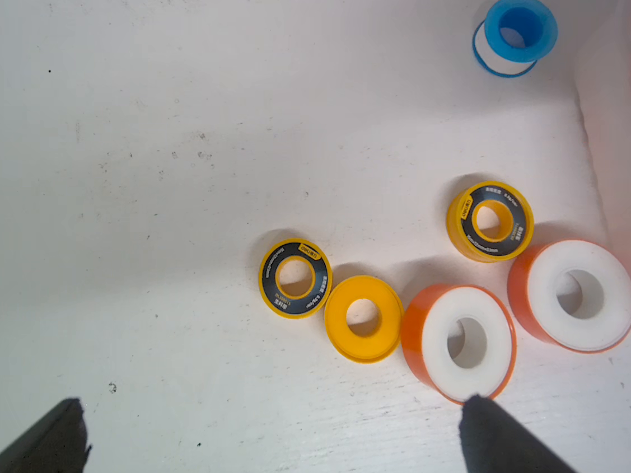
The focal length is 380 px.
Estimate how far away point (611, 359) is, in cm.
26.9
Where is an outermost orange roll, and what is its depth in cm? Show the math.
Pixel: (468, 369)
Edge pixels: (402, 343), (515, 343)
Apparent size = 515 − 402 = 113 px
Real size ≈ 7.6 cm
Distance = focal length × real size / apparent size = 380 × 7.6 / 113 = 25.6 cm
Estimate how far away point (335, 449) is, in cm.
26.8
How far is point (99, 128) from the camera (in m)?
0.32
